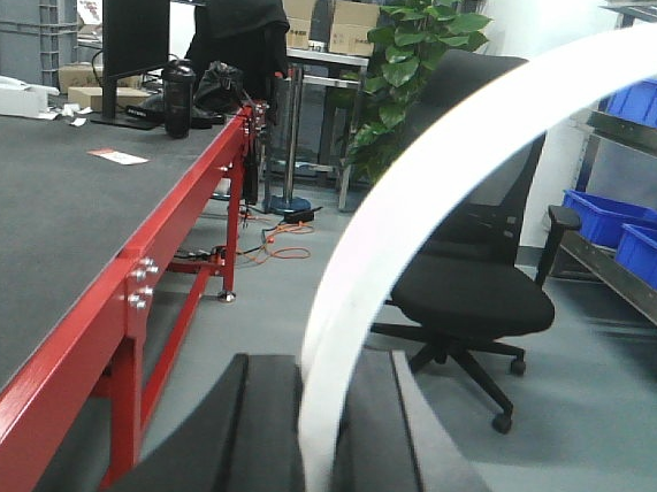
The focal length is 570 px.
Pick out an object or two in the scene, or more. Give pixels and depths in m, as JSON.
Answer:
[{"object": "PVC pipe", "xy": [379, 231], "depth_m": 0.080}]

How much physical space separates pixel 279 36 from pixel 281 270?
3.563 feet

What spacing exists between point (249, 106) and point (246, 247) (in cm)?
83.4

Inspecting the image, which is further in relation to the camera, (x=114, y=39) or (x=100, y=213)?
(x=114, y=39)

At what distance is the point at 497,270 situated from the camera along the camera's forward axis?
6.768ft

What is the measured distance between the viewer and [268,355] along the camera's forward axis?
103 mm

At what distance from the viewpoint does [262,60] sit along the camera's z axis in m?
2.482

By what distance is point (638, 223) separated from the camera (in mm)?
2601

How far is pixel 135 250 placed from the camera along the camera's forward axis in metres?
0.906

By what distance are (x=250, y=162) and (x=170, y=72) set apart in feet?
2.366

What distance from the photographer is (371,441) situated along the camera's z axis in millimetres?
82

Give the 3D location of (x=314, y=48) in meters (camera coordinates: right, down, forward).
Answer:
(-0.083, -1.220, 3.483)

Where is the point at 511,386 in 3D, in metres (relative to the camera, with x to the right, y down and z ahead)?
(0.677, 0.521, 2.160)

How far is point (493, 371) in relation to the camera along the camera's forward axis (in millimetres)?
2234

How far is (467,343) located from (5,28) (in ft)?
6.772

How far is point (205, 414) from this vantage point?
88 millimetres

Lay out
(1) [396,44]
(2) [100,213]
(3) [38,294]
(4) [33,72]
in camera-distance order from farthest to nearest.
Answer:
(1) [396,44], (4) [33,72], (2) [100,213], (3) [38,294]

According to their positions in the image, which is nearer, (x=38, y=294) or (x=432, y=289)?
(x=38, y=294)
